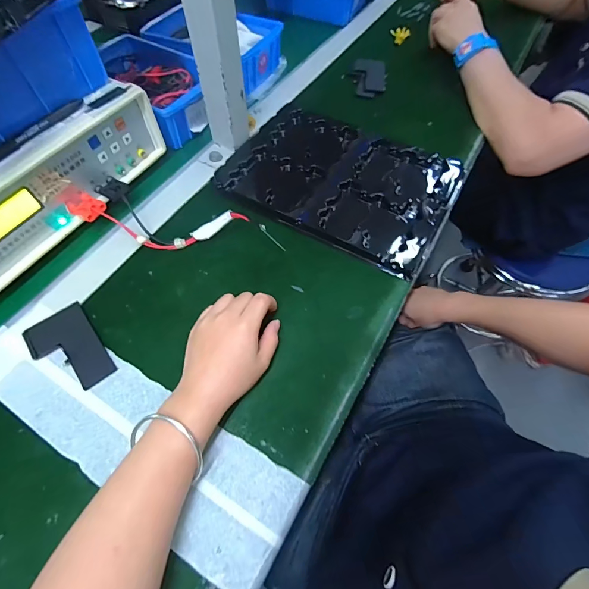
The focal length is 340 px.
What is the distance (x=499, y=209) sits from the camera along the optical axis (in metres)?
0.720

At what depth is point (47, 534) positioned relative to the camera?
0.273 metres

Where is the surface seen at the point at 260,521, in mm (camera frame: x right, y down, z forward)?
(-27, 184, 275)

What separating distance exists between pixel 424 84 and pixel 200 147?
15.79 inches

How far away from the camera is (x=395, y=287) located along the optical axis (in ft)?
1.254

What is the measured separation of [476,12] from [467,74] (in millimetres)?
129

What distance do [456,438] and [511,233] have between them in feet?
1.776

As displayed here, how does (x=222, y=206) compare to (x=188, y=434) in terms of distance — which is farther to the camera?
(x=222, y=206)

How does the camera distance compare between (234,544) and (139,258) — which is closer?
(234,544)

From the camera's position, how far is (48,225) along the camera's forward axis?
39.0 centimetres

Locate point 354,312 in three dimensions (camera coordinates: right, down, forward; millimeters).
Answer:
(66, 19, 371)

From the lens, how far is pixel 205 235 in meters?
0.410

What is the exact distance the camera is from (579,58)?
588 millimetres

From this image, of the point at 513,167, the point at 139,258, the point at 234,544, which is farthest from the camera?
the point at 513,167

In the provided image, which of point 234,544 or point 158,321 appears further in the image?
point 158,321

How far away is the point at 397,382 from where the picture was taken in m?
0.565

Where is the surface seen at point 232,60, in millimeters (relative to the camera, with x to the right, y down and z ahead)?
(-74, -279, 405)

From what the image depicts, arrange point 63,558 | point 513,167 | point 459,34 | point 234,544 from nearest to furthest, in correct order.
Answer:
point 63,558 → point 234,544 → point 513,167 → point 459,34

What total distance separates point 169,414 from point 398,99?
1.914 feet

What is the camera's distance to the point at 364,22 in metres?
0.723

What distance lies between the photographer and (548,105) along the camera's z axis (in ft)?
1.577

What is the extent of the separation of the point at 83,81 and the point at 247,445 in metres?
0.428

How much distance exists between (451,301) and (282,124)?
14.38 inches
